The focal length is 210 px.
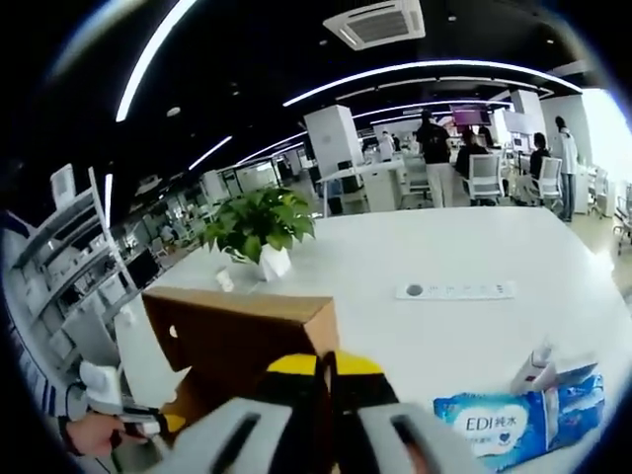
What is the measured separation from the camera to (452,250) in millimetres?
535

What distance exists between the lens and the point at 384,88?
12.552 feet

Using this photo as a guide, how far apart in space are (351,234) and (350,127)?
505.7 centimetres

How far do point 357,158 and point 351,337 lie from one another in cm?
530.7

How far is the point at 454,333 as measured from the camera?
1.010 ft

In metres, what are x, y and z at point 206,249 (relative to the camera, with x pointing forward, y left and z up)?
(1.384, 0.890, 0.040)

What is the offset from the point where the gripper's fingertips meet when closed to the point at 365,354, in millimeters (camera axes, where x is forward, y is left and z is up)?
(212, -61, -123)

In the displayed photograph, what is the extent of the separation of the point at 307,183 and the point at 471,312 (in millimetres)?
5826

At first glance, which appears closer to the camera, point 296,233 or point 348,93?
point 296,233

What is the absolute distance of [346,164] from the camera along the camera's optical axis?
487.5cm

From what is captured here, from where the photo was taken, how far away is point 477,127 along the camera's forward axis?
1.983m

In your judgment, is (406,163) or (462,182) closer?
(462,182)

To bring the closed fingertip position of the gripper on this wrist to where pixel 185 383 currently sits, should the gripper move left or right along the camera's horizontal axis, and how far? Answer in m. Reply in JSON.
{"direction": "left", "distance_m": 0.252}

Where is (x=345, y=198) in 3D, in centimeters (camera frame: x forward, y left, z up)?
(426.1, -41.2, 117.0)

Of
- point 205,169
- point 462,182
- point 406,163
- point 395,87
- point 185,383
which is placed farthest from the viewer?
point 205,169

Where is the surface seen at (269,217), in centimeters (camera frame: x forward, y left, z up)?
(58.0, 16.3, 10.7)

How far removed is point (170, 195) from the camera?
4.619 meters

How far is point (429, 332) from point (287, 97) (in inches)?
182.18

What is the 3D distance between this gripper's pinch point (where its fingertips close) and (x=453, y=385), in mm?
250

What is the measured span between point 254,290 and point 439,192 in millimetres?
2556

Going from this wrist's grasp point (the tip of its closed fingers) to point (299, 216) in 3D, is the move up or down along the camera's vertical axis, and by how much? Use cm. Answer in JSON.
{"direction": "up", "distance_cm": 17.0}

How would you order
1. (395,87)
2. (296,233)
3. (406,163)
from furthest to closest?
(395,87) → (406,163) → (296,233)

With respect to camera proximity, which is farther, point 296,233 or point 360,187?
point 360,187

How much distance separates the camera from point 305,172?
565.0 cm

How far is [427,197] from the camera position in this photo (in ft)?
9.058

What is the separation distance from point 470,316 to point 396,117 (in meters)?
6.442

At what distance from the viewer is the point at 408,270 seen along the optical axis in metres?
0.524
